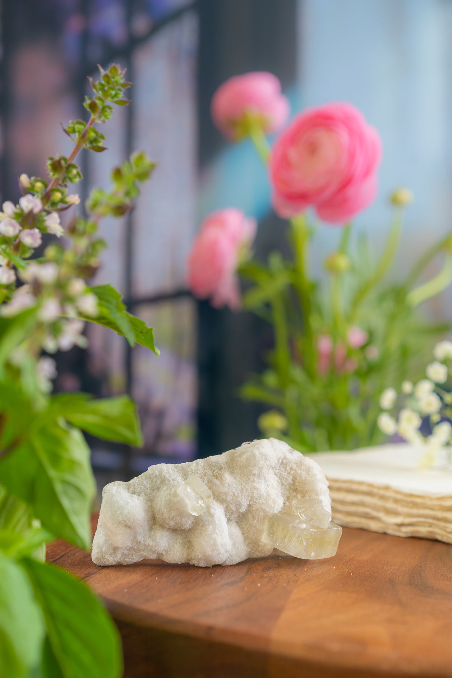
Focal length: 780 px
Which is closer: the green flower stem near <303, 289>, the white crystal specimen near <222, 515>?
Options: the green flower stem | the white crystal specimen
the white crystal specimen
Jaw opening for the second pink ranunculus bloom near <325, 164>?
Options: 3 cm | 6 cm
6 cm
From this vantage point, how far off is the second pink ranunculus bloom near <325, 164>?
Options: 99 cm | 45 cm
45 cm
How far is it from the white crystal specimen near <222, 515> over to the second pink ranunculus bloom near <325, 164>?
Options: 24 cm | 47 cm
24 cm
